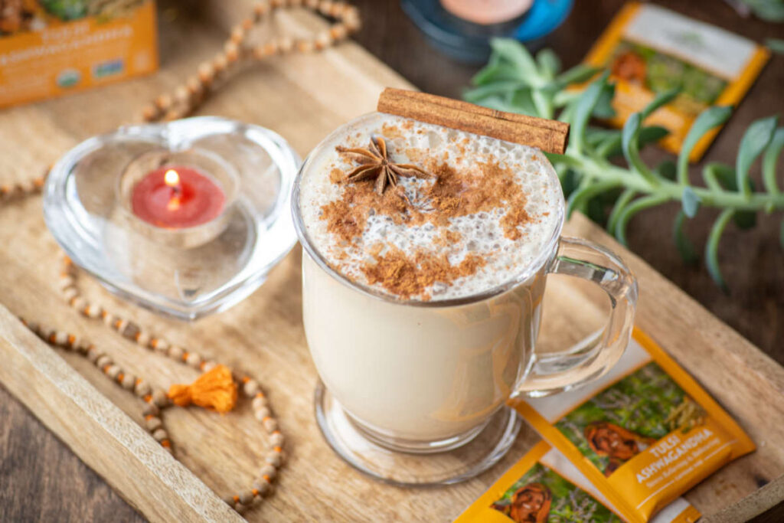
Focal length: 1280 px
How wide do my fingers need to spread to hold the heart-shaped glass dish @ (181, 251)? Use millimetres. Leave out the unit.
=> 104
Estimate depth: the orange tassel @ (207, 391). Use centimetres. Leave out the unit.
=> 51.0
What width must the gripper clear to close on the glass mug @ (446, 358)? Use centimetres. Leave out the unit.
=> 11.4
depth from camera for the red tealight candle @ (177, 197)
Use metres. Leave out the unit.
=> 0.557
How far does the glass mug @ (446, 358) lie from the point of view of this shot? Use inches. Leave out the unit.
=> 17.3
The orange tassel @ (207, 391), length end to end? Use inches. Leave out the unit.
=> 1.1
